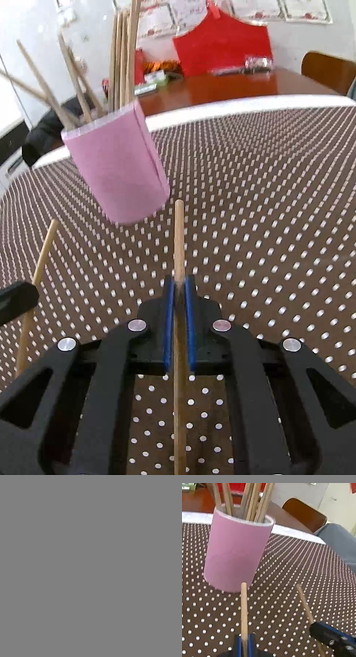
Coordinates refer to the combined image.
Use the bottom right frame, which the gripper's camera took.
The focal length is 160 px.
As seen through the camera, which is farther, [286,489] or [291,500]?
[286,489]

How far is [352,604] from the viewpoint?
1.130 ft

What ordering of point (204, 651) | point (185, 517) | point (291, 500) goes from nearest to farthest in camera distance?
point (204, 651) < point (185, 517) < point (291, 500)

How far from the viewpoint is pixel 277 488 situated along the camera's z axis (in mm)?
1235

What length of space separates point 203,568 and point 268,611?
128 millimetres

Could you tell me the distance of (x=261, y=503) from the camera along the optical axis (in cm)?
23.4

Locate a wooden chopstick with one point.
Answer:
(244, 611)

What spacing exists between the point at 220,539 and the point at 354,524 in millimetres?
2224

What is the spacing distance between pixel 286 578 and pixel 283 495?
3.829 ft

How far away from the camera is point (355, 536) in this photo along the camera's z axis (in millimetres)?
2061

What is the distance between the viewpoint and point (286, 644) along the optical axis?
7.63 inches

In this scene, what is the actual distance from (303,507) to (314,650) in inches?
40.48

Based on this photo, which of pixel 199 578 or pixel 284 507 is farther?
pixel 284 507

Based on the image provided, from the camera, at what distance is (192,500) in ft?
1.863

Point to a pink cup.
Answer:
(238,552)

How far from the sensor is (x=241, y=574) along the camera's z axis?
226 mm

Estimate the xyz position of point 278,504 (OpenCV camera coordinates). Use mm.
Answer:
(98, -560, 1337)

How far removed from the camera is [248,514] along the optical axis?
238 millimetres

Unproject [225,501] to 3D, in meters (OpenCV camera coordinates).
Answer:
(-0.057, -0.100, 0.217)
